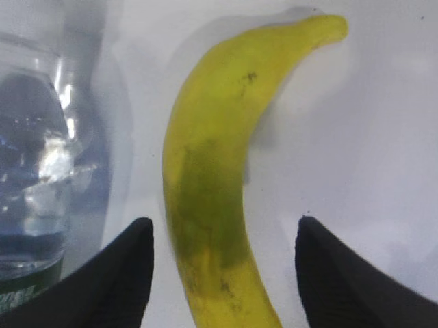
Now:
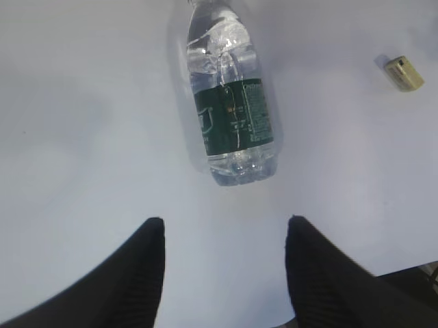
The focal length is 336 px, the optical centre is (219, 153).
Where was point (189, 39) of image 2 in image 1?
out of view
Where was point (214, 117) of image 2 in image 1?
out of view
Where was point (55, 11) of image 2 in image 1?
out of view
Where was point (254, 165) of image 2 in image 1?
out of view
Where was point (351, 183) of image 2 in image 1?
out of view
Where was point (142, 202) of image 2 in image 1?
out of view
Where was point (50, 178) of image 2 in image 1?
out of view
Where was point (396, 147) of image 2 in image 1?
out of view
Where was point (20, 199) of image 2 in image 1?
out of view
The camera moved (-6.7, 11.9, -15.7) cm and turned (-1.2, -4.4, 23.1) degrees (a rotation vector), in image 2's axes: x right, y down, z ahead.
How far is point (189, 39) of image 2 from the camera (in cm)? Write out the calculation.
Same point in image 1: out of view, so can't triangulate
Depth by eye ~ 28.0 cm
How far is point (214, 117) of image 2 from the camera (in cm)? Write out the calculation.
Same point in image 1: out of view, so can't triangulate
Depth by eye ~ 26.9 cm
